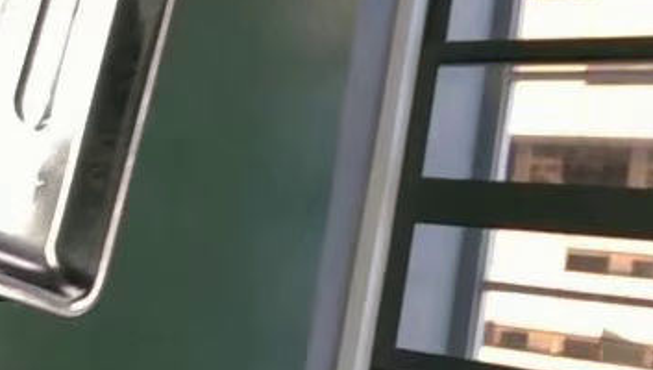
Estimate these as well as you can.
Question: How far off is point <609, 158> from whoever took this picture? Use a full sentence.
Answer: Seen from the camera, point <609, 158> lies at a depth of 3.23 m.

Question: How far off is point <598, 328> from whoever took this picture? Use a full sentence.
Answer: Seen from the camera, point <598, 328> lies at a depth of 3.07 m.

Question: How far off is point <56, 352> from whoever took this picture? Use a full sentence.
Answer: Seen from the camera, point <56, 352> lies at a depth of 0.46 m.

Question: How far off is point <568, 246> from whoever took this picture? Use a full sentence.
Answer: Seen from the camera, point <568, 246> lies at a depth of 3.18 m.

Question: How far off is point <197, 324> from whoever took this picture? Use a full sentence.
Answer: Seen from the camera, point <197, 324> lies at a depth of 0.60 m.

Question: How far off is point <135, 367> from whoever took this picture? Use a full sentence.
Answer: Seen from the camera, point <135, 367> lies at a depth of 0.53 m.

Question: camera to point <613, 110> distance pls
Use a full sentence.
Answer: Point <613, 110> sits 3.28 m from the camera.

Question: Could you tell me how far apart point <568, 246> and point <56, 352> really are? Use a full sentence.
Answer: The real-world distance between point <568, 246> and point <56, 352> is approximately 2.93 m.

